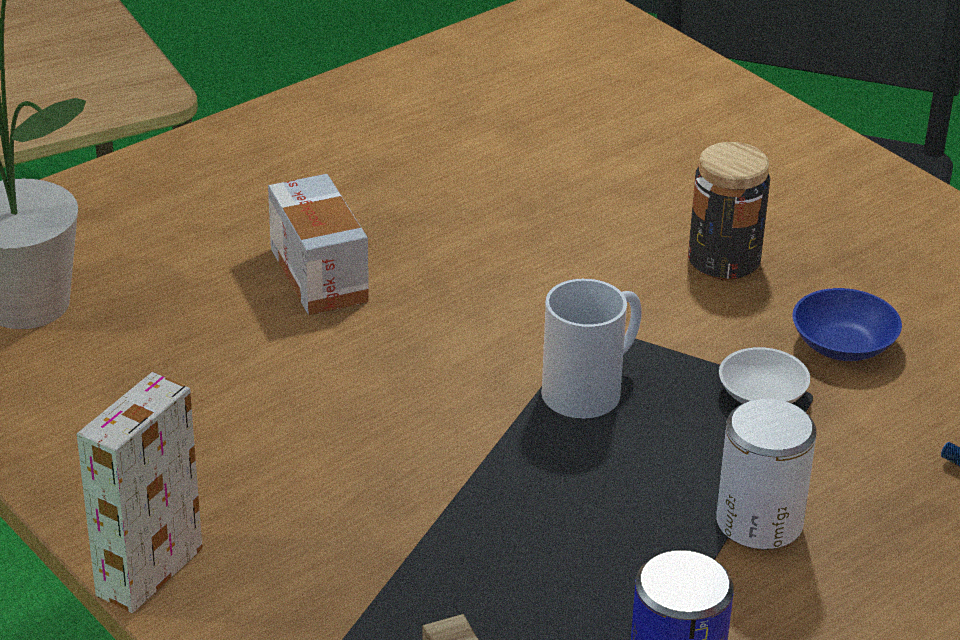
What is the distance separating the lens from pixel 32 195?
2063 millimetres

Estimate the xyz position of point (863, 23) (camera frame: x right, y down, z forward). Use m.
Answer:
(0.513, -0.397, 2.921)

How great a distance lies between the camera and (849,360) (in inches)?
80.05

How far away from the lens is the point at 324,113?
7.855ft

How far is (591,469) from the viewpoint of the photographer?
191.6cm

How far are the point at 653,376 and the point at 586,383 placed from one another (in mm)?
100

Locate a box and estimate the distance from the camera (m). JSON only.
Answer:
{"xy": [141, 491], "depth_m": 1.714}

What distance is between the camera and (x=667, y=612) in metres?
1.621

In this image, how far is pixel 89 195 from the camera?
2255mm

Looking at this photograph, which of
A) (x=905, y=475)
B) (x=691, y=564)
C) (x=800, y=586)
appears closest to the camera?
(x=691, y=564)

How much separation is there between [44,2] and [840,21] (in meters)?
1.202

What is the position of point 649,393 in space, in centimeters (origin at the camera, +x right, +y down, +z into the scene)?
(15.6, 6.7, 200.4)

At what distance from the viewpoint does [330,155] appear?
2325 millimetres

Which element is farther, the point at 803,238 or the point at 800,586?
the point at 803,238

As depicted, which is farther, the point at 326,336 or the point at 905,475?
the point at 326,336

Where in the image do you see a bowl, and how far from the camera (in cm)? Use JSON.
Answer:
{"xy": [846, 323], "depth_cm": 209.3}

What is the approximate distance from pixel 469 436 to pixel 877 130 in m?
2.147

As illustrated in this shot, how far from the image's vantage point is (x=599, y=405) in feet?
6.458

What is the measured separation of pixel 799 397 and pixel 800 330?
91mm
